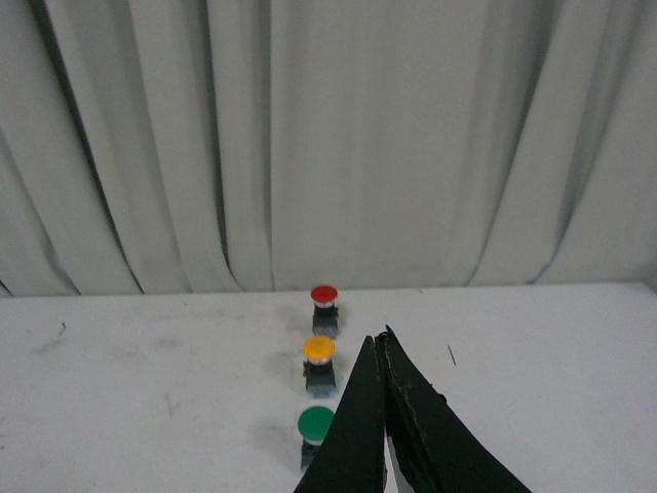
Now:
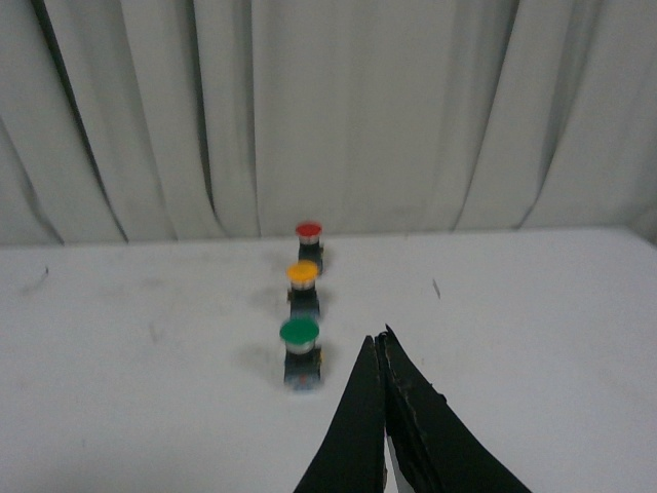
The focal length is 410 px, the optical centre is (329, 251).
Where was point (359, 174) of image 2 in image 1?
[375, 233]
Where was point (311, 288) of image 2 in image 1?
[327, 362]
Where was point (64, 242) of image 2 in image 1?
[81, 294]
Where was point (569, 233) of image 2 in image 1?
[585, 289]
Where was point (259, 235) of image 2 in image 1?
[273, 288]
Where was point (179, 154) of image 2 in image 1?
[195, 215]
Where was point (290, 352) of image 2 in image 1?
[307, 443]
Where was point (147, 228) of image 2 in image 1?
[162, 281]
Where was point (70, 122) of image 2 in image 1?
[89, 184]
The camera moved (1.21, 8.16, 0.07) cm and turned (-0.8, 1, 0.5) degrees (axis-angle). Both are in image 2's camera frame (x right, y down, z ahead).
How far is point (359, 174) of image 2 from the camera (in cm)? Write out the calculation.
Same point in image 1: (375, 233)
Lens distortion: small
Without the rotation = (375, 233) rotated by (0.8, -1, -0.5) degrees = (368, 227)
Shift in y = 227 - 174 = 53 px
Pixels from centre = 227 - 251 = -24 px
Depth = (focal length * move down - pixels from centre * move ahead) / shift = (410 * 8.16 - (-24) * 0.07) / 53 = (3345.6 - (-1.68)) / 53 = 3347.28 / 53 = 63.2 cm
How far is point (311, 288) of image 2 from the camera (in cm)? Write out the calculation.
Same point in image 1: (327, 362)
Lens distortion: small
Without the rotation = (327, 362) rotated by (0.8, -1, -0.5) degrees = (321, 356)
Shift in y = 356 - 288 = 68 px
Pixels from centre = 356 - 251 = 105 px
Depth = (focal length * move down - pixels from centre * move ahead) / shift = (410 * 8.16 - 105 * 0.07) / 68 = (3345.6 - 7.35) / 68 = 3338.25 / 68 = 49.1 cm
